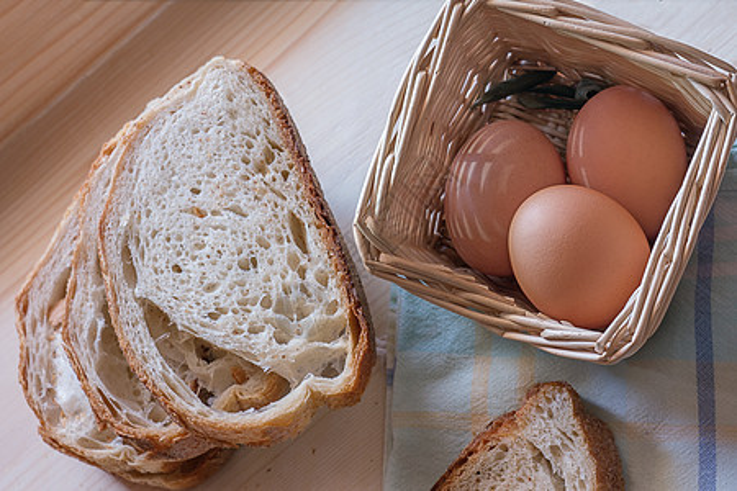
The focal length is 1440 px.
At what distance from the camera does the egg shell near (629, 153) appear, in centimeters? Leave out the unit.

50.3

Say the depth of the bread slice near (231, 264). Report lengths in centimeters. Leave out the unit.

55.4

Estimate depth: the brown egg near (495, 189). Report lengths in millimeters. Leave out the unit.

519

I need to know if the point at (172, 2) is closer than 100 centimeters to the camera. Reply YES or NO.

YES

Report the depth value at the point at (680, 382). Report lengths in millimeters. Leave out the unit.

523

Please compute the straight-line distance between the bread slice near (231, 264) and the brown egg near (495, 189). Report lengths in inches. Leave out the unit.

4.3

